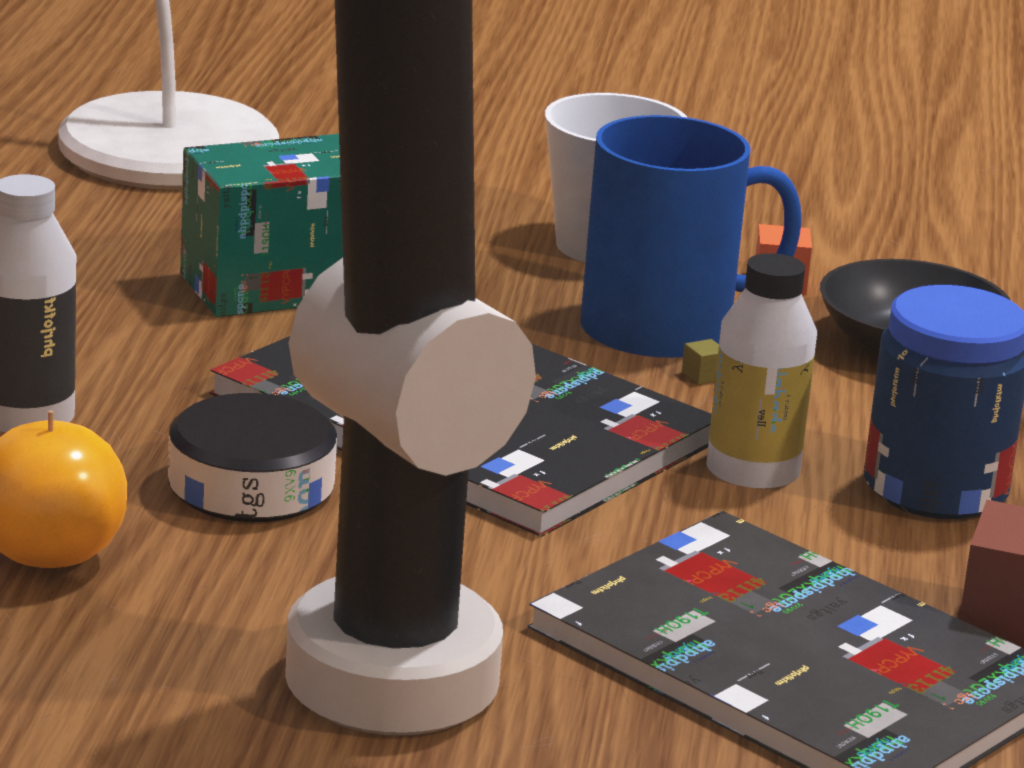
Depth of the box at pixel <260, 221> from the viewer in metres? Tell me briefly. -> Around 1.76 m.
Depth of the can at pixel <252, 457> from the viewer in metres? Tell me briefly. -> Around 1.54 m.
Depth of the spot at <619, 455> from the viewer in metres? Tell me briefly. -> Around 1.62 m.
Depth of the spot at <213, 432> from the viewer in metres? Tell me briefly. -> Around 1.56 m.
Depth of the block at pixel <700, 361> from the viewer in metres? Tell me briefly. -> Around 1.73 m.
